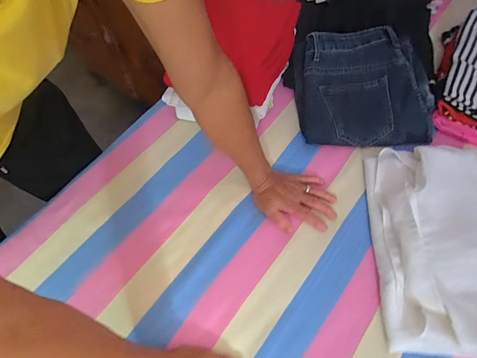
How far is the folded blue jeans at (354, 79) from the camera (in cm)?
56.9
